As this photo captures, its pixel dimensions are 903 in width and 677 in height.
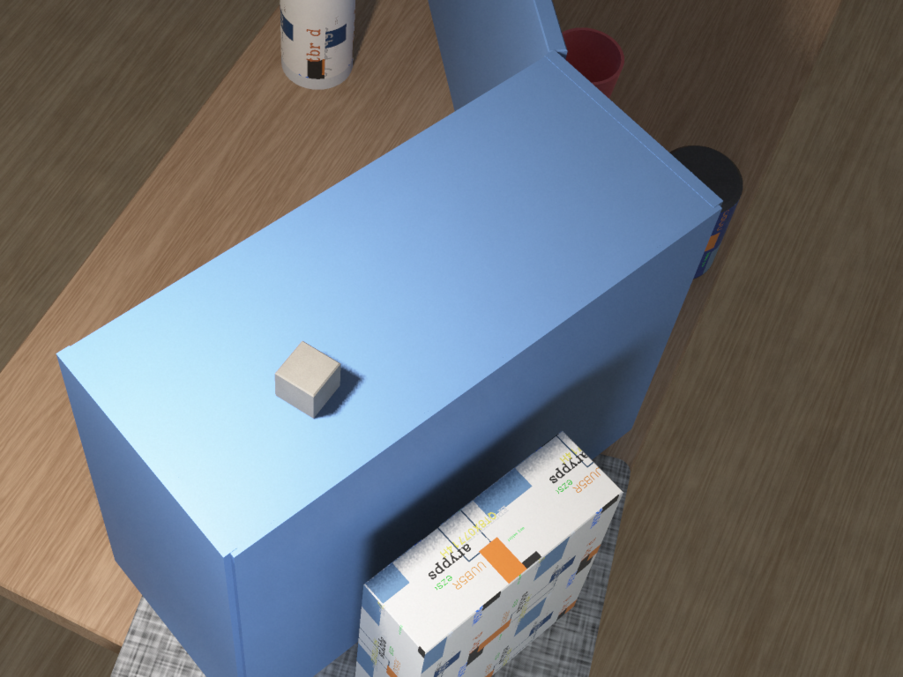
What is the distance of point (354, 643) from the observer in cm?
110.0

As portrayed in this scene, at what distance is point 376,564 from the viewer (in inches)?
39.07

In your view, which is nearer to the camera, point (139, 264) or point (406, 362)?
point (406, 362)

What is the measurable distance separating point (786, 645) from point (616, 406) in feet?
3.671

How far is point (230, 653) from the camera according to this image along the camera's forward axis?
944 mm

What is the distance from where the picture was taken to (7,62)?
8.422ft

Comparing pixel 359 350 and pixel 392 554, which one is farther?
pixel 392 554

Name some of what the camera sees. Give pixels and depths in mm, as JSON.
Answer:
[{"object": "box", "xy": [489, 571], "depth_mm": 918}]

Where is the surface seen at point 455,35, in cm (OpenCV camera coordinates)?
(0.4, -28.1, 133.8)

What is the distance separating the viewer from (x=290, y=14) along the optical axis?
4.313 ft

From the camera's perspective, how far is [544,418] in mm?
1021

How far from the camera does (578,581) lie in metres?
1.072

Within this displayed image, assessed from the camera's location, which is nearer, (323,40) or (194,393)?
(194,393)

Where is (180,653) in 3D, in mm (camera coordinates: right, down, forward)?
(-204, 237, 1086)

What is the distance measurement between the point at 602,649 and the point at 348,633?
3.570 feet

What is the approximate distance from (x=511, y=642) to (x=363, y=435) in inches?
11.17

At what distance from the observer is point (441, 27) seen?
4.601 ft

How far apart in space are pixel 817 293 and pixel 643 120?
3.760ft
